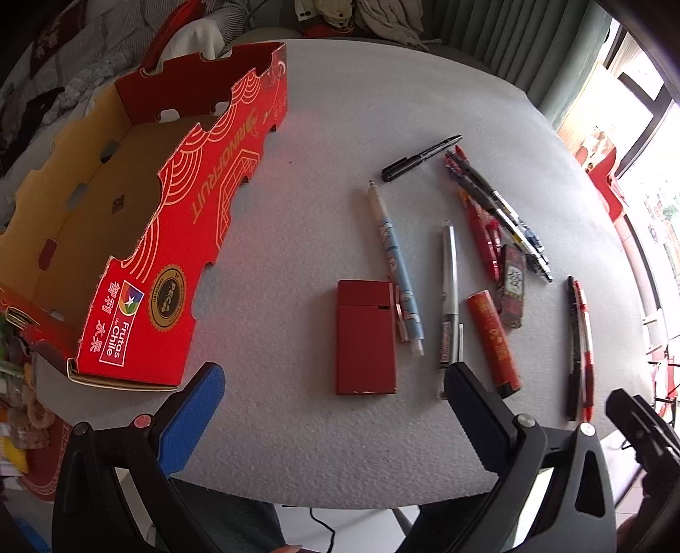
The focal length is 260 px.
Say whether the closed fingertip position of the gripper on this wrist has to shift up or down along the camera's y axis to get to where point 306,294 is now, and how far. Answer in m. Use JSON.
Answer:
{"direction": "up", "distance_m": 0.033}

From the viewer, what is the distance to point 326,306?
164 millimetres

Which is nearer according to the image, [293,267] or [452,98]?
[293,267]

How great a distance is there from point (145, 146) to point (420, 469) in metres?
0.412

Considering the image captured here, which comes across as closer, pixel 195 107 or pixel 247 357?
pixel 247 357

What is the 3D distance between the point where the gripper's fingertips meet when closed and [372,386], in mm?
29

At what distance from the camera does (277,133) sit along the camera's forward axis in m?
0.229

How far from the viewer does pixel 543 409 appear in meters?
0.139

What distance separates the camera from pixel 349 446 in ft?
0.429

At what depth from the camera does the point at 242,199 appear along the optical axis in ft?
0.633

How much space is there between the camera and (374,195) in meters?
0.194

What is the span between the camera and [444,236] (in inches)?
7.27

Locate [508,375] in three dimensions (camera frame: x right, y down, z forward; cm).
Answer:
(11.7, 5.7, 14.0)

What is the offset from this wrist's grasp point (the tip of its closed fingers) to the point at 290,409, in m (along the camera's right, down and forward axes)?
(-0.025, 0.033, 0.007)

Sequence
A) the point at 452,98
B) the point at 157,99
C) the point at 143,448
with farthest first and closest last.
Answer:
the point at 452,98, the point at 157,99, the point at 143,448

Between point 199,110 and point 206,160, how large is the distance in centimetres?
21.0

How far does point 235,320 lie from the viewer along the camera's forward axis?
0.157 metres

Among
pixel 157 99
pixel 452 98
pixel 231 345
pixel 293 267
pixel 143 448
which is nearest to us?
pixel 143 448

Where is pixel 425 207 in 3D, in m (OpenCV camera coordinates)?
(0.076, -0.069, 0.200)

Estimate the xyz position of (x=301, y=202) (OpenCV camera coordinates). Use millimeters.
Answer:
(-25, -68, 194)

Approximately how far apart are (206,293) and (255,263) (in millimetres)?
40

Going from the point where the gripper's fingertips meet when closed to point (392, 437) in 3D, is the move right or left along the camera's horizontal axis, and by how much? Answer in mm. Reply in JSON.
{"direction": "right", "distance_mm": 35}

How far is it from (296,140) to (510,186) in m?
0.237

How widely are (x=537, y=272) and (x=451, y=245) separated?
9.6cm

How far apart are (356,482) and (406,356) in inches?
3.28

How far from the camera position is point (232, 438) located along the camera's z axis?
5.04 inches

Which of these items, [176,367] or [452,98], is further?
[452,98]
